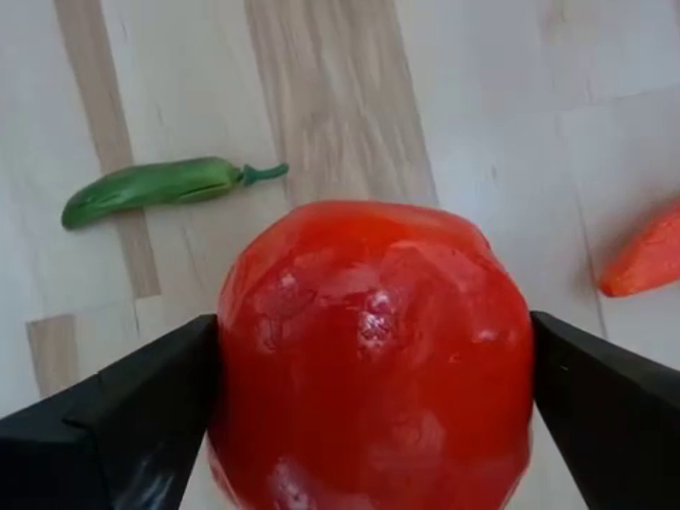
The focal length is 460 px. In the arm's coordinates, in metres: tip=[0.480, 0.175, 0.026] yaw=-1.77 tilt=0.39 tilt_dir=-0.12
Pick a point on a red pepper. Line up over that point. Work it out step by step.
Red pepper: at (374, 412)
Going straight down, the gripper lands at: (373, 336)
Offset right in the picture ≈ -0.001 m
Offset up in the picture ≈ -0.008 m
Picture right, in the arm's axes = (cos(yaw), sin(yaw)) = (cos(-1.77), sin(-1.77)) = (-0.198, -0.980)
Picture up, in the arm's axes = (-sin(yaw), cos(yaw)) = (0.980, -0.198)
Move = offset right × picture right + offset up × picture up = -0.001 × (-0.198, -0.980) + (-0.008) × (0.980, -0.198) = (-0.008, 0.003) m
Goal = tip + move = (0.480, 0.175) + (-0.008, 0.003) = (0.472, 0.178) m
Length of the move = √((-0.008)² + 0.003²) = 0.009 m
Lined up before moving (within 0.02 m)? 0.009 < 0.02, so yes
